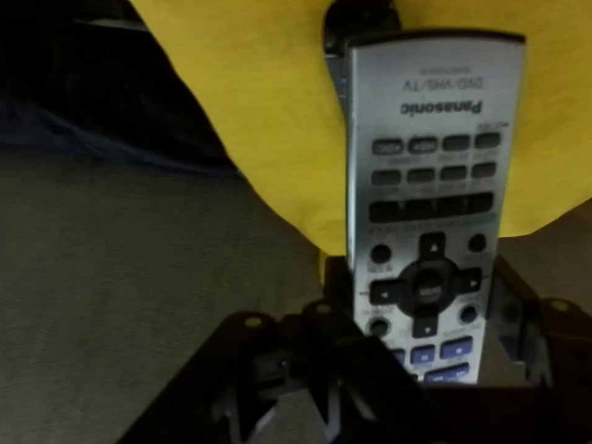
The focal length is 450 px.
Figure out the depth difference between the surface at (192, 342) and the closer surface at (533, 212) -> 13.1 cm
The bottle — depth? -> not in the image
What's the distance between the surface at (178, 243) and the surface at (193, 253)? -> 2.2 cm
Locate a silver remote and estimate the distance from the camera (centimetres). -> (430, 212), 13.8 cm
